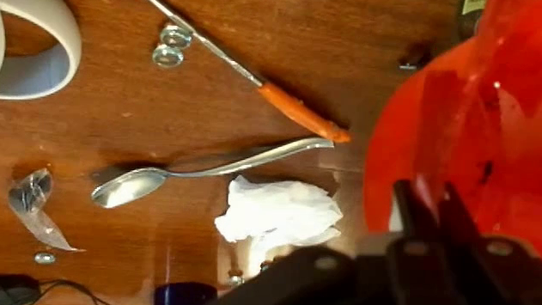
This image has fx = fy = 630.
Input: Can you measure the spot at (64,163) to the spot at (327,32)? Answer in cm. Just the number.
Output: 26.8
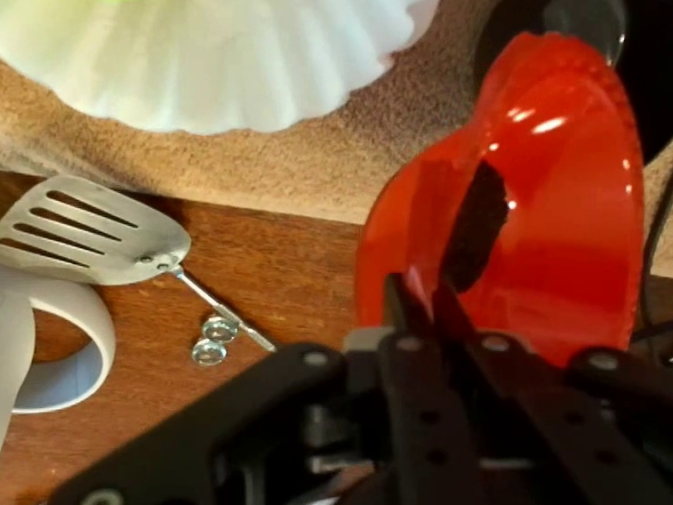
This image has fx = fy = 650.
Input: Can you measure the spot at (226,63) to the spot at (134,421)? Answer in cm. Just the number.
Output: 27.8
